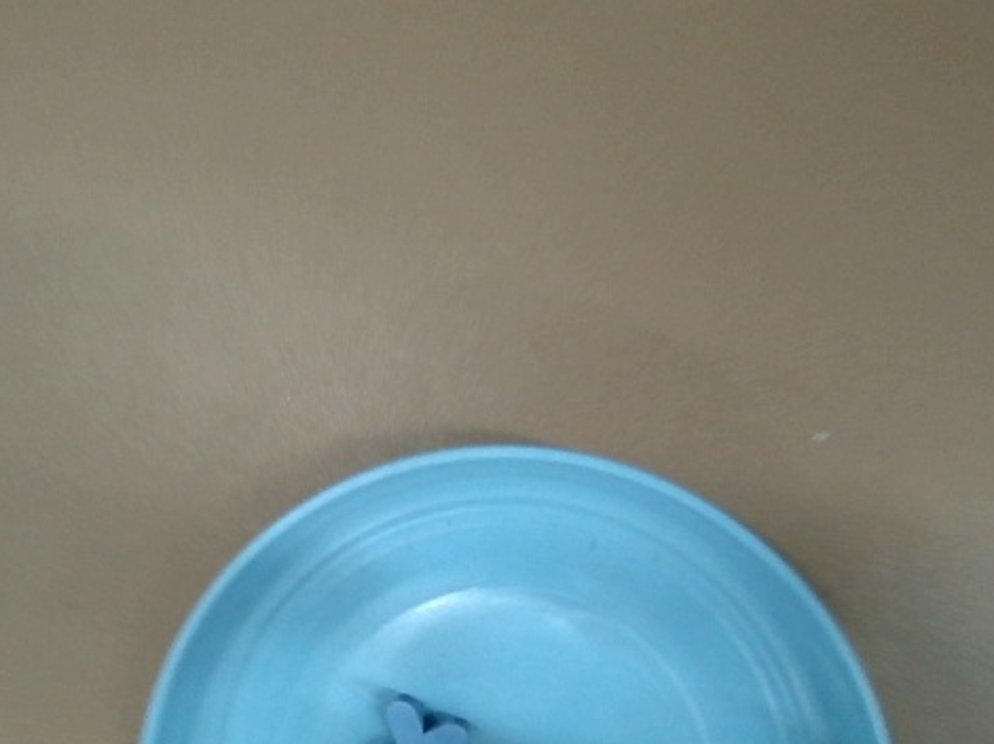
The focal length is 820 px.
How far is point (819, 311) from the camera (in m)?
0.230
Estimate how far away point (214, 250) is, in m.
0.245
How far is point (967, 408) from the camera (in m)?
0.227
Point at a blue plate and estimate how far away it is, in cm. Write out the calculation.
Pixel: (563, 603)
Edges: (146, 723), (878, 712)
Size in pixels = sqrt((878 - 146)^2 + (723 - 712)^2) = 732 px
True size: about 19.2 cm
Depth = focal length * true size / size in pixels = 820 * 19.2 / 732 = 21.5 cm
